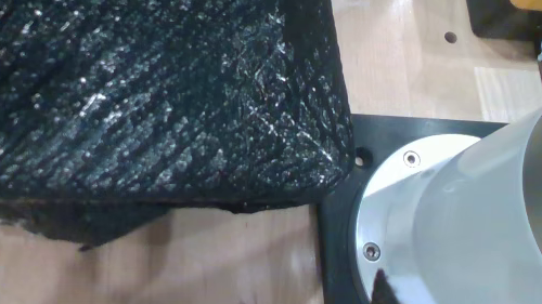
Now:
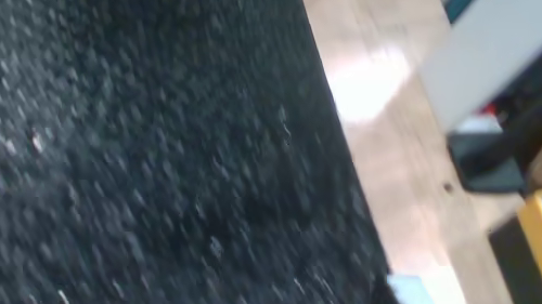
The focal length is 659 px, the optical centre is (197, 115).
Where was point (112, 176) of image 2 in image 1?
out of view
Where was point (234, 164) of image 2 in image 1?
out of view
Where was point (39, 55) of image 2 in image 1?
out of view
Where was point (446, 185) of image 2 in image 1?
out of view
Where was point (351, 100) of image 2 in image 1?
out of view
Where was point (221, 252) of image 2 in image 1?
out of view
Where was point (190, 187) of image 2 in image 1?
out of view
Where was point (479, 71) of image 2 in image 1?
out of view
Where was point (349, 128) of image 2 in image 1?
out of view
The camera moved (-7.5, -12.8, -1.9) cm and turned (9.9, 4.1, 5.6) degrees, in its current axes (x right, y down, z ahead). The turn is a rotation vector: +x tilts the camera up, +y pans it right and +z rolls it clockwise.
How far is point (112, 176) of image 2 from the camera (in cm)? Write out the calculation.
Same point in image 1: out of view, so can't triangulate
Estimated depth ≈ 33.9 cm
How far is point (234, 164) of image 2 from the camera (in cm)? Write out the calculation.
Same point in image 1: out of view, so can't triangulate
Estimated depth ≈ 35.8 cm
